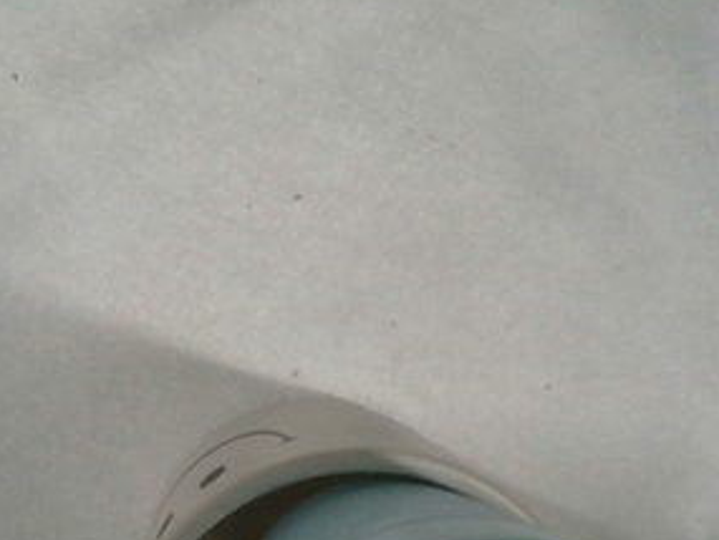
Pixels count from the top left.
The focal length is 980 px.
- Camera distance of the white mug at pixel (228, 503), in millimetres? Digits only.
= 207
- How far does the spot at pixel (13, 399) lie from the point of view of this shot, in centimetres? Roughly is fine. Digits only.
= 25
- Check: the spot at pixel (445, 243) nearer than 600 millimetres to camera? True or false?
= true
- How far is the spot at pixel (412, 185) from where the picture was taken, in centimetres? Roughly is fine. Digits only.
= 26
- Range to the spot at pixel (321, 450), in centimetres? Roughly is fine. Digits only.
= 23
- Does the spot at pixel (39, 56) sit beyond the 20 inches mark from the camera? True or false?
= false
